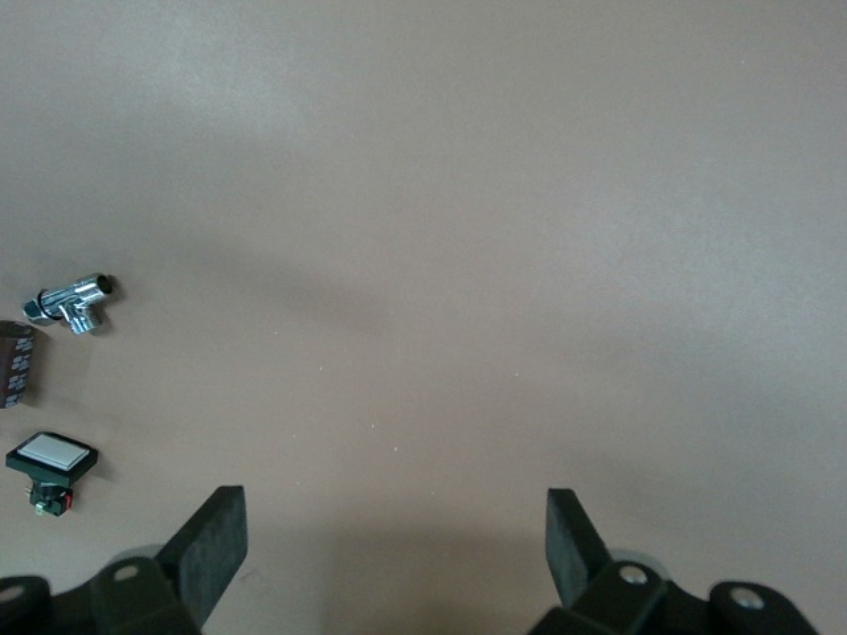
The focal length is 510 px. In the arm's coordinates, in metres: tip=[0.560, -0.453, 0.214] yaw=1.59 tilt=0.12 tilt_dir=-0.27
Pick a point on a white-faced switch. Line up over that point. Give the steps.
White-faced switch: at (50, 458)
Where the gripper would land: (423, 348)
Error right in the image ≈ -0.285 m
Error up in the image ≈ -0.080 m
Image right, in the arm's axes = (cos(yaw), sin(yaw)) = (cos(1.59), sin(1.59)) = (-0.019, 1.000)
Image up, in the arm's axes = (-sin(yaw), cos(yaw)) = (-1.000, -0.019)
Move = error right * image right + error up * image up = -0.285 * (-0.019, 1.000) + (-0.080) * (-1.000, -0.019) = (0.085, -0.283) m
Goal = tip + move = (0.560, -0.453) + (0.085, -0.283) = (0.645, -0.736) m
Length of the move = sqrt(0.085^2 + (-0.283)^2) = 0.295 m
Lined up before moving (within 0.02 m)? 0.295 >= 0.02, so no
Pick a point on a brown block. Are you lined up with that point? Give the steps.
Brown block: at (16, 364)
Where the gripper would land: (423, 348)
Error right in the image ≈ -0.306 m
Error up in the image ≈ -0.008 m
Image right, in the arm's axes = (cos(yaw), sin(yaw)) = (cos(1.59), sin(1.59)) = (-0.019, 1.000)
Image up, in the arm's axes = (-sin(yaw), cos(yaw)) = (-1.000, -0.019)
Move = error right * image right + error up * image up = -0.306 * (-0.019, 1.000) + (-0.008) * (-1.000, -0.019) = (0.014, -0.306) m
Goal = tip + move = (0.560, -0.453) + (0.014, -0.306) = (0.574, -0.759) m
Length of the move = sqrt(0.014^2 + (-0.306)^2) = 0.306 m
Lined up (within 0.02 m)? 0.306 >= 0.02, so no
